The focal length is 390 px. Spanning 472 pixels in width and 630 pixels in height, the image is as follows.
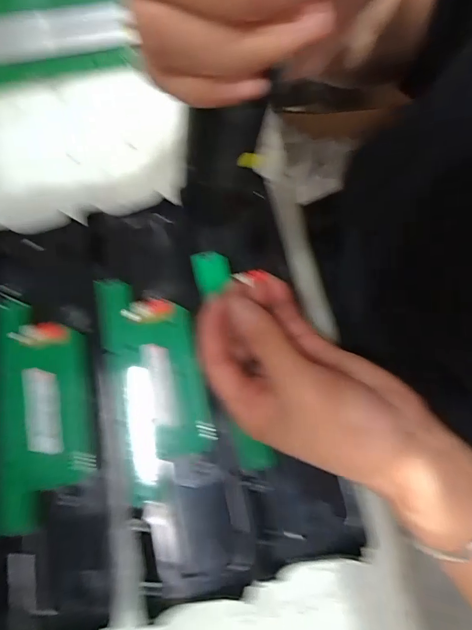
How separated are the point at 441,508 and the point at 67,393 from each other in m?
0.21

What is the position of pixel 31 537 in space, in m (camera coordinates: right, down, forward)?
(-0.122, 0.129, 0.228)

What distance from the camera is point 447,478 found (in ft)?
0.63

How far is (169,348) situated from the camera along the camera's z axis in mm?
254

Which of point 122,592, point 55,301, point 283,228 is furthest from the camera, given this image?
point 283,228

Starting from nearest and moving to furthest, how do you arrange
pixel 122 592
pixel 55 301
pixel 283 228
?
pixel 122 592
pixel 55 301
pixel 283 228

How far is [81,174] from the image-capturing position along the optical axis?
282 mm

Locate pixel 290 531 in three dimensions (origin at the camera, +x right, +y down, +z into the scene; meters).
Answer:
(0.029, 0.124, 0.243)

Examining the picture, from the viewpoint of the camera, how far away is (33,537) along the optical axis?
9.00 inches

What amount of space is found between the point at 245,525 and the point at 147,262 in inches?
7.13

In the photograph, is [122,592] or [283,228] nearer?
[122,592]

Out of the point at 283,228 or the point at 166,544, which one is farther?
the point at 283,228

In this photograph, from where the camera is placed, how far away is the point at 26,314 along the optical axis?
9.96 inches

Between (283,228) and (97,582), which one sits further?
(283,228)

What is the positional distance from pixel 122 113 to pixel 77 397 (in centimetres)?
21.7

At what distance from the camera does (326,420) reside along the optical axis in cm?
18.6

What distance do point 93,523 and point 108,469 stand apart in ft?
0.10

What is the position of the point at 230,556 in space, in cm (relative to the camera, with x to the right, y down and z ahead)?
(-0.6, 13.7, 23.7)

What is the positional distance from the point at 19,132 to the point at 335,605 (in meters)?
0.39

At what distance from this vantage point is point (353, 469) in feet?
0.62

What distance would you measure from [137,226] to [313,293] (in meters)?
0.14

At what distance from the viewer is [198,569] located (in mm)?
231

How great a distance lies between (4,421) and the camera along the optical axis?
0.774 ft
